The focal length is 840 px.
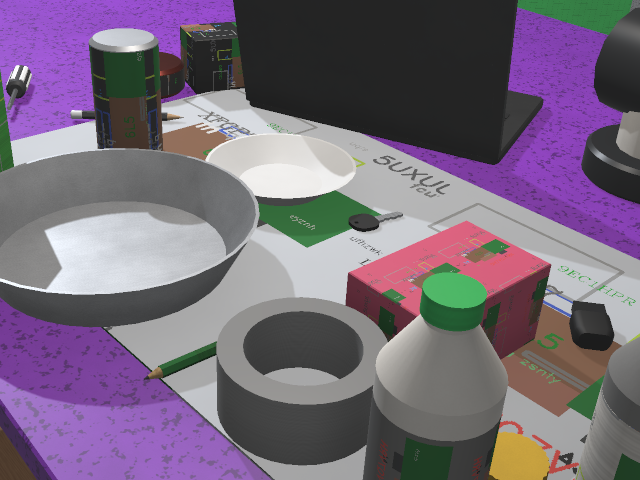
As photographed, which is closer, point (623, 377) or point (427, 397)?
point (427, 397)

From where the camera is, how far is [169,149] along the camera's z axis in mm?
885

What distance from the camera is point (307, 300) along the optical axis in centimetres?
57.3

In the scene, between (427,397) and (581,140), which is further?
(581,140)

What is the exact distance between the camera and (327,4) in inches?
33.83

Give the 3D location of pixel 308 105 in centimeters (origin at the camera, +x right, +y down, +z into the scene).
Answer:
(-1.3, -15.3, 95.9)

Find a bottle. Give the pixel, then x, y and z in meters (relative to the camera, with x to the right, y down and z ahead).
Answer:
[437,390], at (0.054, 0.070, 0.390)

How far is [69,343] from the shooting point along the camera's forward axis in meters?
0.60

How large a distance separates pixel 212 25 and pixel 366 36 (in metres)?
0.27

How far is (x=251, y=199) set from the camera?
70.4cm

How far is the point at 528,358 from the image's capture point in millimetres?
609

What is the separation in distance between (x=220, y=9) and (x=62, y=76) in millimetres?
384

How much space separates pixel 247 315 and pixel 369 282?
8.4cm

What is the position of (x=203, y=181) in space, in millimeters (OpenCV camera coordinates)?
(-105, -53, 757)

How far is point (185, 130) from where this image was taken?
931mm

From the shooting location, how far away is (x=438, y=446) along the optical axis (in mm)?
399

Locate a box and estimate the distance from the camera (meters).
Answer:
(211, 57), 1.016 meters

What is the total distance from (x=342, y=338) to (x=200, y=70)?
1.822 feet

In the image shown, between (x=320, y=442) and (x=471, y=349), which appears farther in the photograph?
(x=320, y=442)
